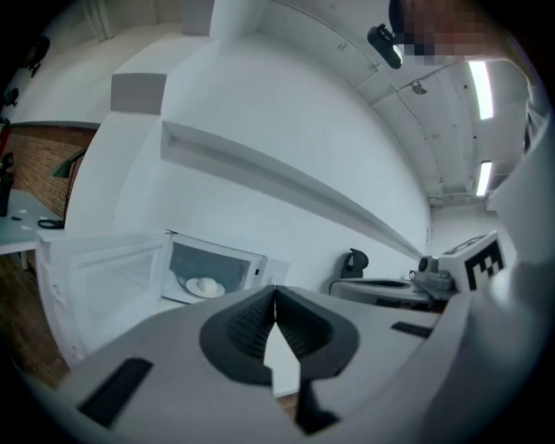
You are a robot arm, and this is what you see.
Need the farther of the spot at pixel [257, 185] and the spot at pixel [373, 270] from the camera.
the spot at pixel [373, 270]
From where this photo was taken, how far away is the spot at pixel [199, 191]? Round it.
63cm
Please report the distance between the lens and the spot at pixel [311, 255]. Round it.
89cm
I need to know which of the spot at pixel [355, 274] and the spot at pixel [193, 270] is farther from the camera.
the spot at pixel [355, 274]
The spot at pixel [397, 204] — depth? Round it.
123cm
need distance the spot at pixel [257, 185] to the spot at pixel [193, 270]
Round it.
58cm
